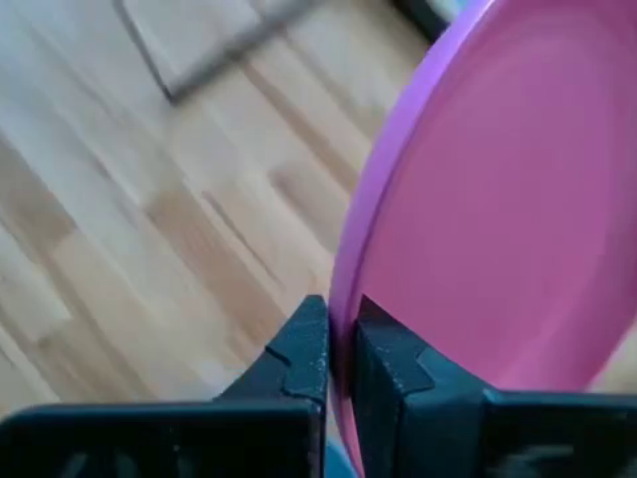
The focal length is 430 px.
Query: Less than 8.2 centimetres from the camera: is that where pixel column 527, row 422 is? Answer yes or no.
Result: yes
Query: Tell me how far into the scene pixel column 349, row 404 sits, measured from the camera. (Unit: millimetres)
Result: approx. 94 millimetres
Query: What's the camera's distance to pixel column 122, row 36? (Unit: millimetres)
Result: approx. 346 millimetres
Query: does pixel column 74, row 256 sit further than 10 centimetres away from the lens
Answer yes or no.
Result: yes
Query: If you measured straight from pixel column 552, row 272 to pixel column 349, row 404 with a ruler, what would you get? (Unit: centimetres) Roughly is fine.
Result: approx. 12 centimetres
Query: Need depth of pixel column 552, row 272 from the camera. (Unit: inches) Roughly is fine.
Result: approx. 7 inches
